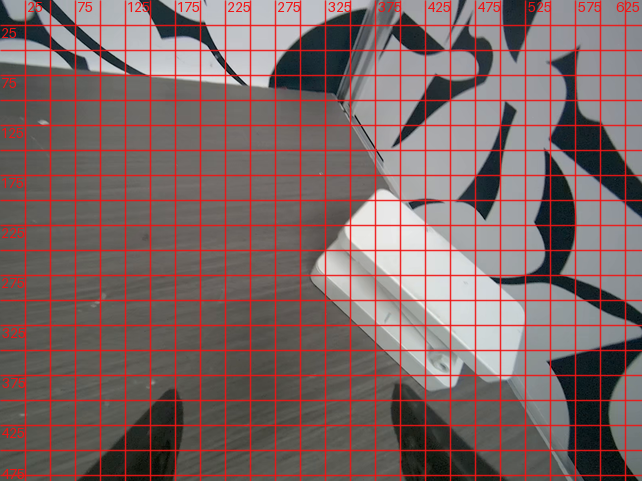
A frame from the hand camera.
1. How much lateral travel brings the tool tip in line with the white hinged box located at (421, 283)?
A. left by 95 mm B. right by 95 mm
B
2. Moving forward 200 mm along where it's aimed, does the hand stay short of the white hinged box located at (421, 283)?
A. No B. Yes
A
